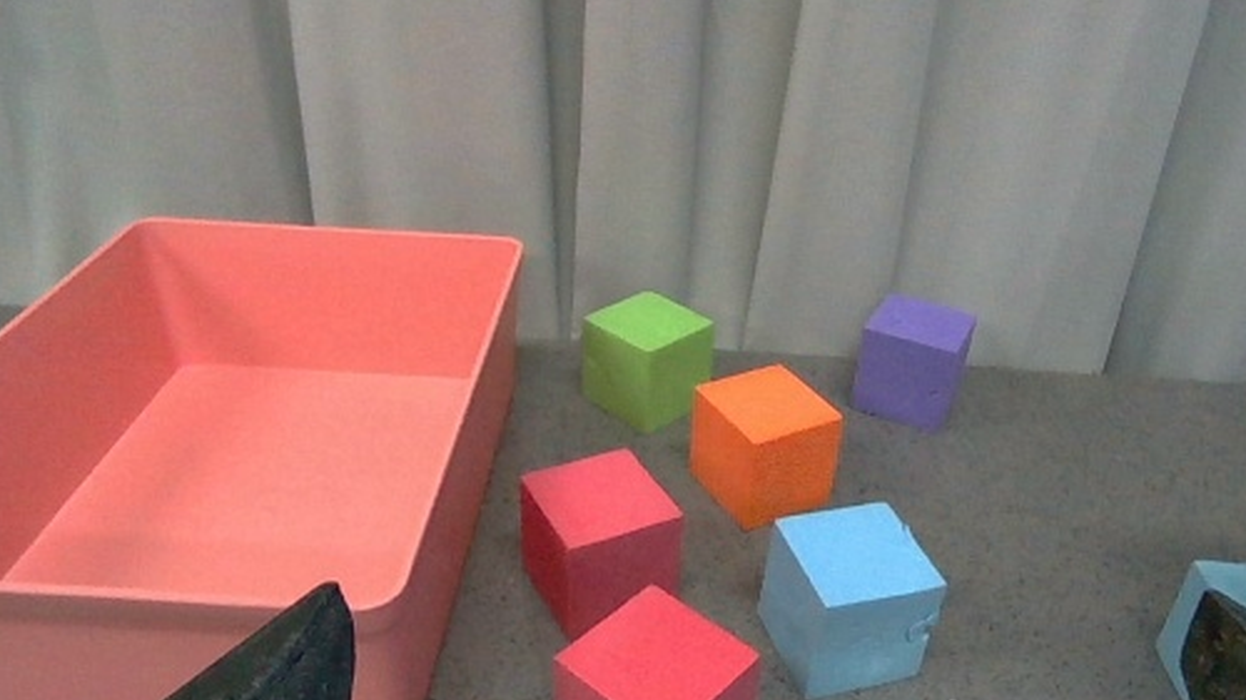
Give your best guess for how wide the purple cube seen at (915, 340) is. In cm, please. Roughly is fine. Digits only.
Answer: 6
